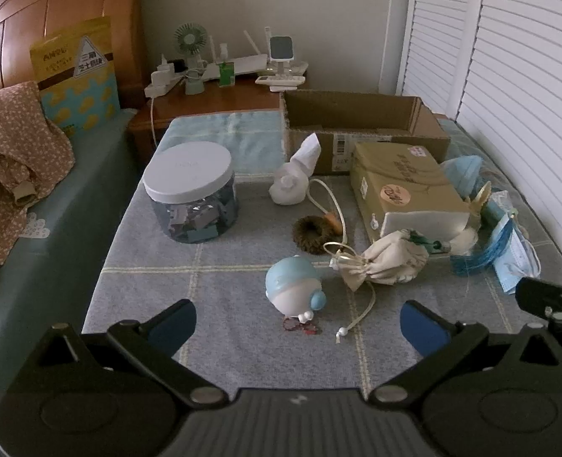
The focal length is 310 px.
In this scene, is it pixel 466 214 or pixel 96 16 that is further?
pixel 96 16

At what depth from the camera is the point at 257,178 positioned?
411 mm

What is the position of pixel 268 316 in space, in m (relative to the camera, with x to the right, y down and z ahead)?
(-0.011, 0.076, 0.267)

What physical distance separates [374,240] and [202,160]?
0.639 ft

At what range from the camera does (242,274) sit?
300 millimetres

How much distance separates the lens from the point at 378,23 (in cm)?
86.6

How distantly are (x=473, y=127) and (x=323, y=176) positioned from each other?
373mm

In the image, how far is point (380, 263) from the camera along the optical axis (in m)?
0.249

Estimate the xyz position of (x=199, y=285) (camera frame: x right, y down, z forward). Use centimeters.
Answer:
(-7.9, 5.5, 29.1)

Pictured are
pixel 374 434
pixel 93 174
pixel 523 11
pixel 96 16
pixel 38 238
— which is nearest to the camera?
pixel 374 434

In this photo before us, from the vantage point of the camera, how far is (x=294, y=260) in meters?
0.256

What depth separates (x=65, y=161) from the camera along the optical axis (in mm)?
610

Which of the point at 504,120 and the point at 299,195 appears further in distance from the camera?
the point at 504,120

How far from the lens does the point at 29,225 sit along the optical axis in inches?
19.09

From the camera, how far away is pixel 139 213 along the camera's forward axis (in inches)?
14.60

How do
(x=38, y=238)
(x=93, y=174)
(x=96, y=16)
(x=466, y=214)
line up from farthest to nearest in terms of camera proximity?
(x=96, y=16) → (x=93, y=174) → (x=38, y=238) → (x=466, y=214)

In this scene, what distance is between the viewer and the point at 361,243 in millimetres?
321

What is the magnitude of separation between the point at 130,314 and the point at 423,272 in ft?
0.953

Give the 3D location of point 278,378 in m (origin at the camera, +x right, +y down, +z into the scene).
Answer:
(-0.003, 0.116, 0.225)

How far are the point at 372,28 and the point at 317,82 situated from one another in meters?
0.284

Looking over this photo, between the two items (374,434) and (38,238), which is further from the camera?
(38,238)

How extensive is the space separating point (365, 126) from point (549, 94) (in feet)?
1.031

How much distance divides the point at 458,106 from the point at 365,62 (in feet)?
1.737
